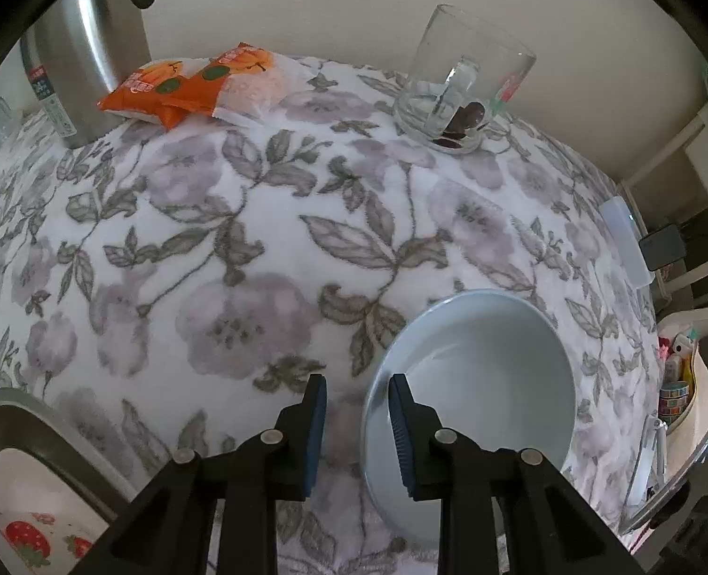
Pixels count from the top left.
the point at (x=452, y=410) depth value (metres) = 0.137
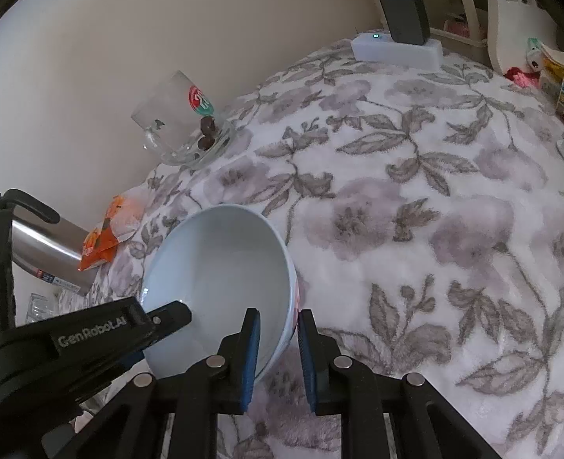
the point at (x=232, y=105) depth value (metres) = 0.347
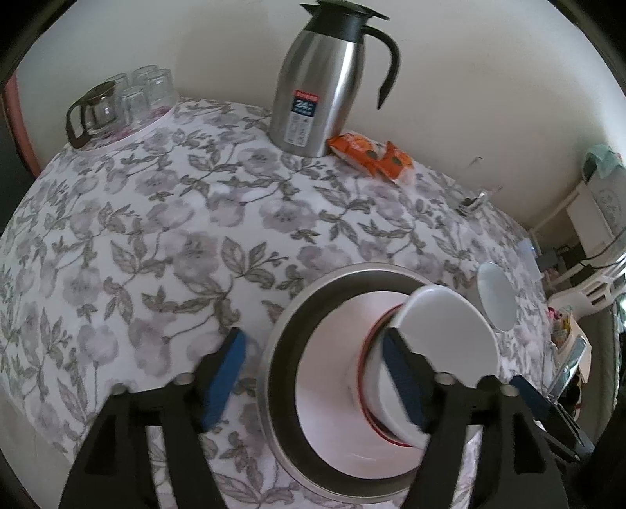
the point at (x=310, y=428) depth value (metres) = 0.156
